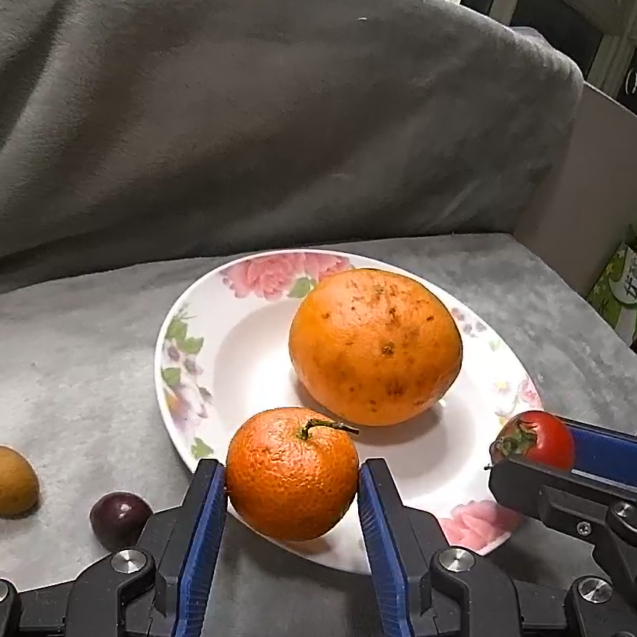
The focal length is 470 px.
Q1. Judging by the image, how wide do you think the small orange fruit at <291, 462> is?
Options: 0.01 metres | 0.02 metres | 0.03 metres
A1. 0.03 metres

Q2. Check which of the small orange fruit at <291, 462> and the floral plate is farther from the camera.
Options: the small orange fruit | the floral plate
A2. the floral plate

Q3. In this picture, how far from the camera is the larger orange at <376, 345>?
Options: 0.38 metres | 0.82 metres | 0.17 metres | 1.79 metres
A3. 0.17 metres

